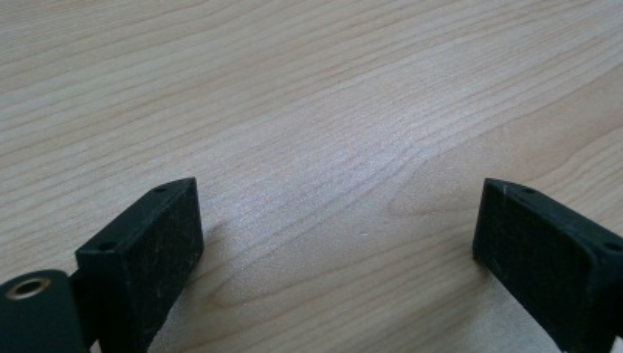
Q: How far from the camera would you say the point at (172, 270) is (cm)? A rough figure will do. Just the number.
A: 8
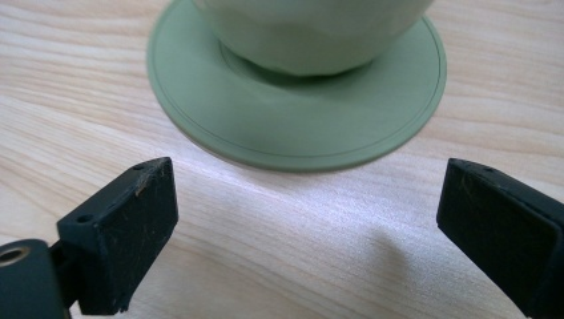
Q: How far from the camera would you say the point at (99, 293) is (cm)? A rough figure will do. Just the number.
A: 6
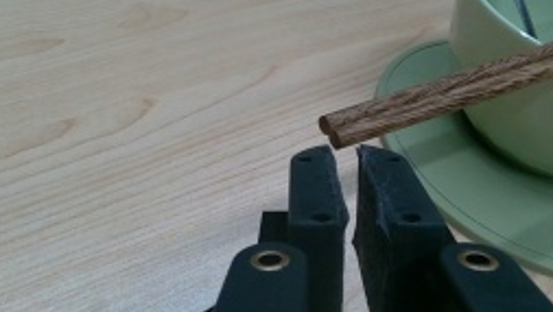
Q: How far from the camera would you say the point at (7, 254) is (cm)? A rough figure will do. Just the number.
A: 16
